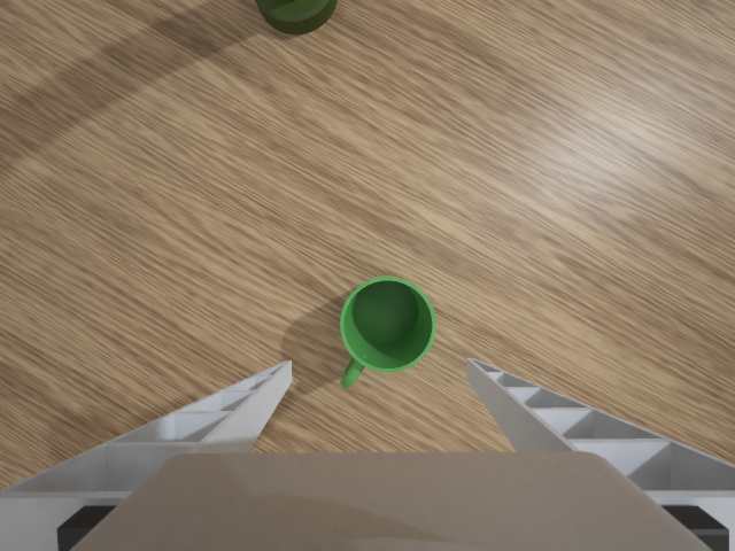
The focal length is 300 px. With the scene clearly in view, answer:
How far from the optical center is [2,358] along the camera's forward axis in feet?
1.116

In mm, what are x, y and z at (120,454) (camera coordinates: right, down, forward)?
(-65, 47, 78)

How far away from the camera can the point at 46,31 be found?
13.18 inches

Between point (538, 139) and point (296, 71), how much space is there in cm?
26.6

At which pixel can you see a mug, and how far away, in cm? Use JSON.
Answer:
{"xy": [386, 327], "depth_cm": 31.7}

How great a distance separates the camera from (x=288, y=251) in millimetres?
325

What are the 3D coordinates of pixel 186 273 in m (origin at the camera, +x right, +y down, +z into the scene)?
(-0.199, -0.002, 0.330)

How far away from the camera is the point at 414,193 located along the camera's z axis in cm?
31.9

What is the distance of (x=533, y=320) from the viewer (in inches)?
12.39

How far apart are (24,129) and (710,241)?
74.7cm

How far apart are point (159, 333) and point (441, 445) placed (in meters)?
0.332

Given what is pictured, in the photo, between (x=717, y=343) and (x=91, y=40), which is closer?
(x=717, y=343)

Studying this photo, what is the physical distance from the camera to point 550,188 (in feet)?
1.026

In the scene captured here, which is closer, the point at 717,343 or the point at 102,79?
the point at 717,343

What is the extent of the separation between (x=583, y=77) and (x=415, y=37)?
0.591 feet

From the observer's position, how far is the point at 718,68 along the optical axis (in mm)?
305

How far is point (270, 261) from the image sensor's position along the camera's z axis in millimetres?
326

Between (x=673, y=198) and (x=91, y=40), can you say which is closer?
(x=673, y=198)
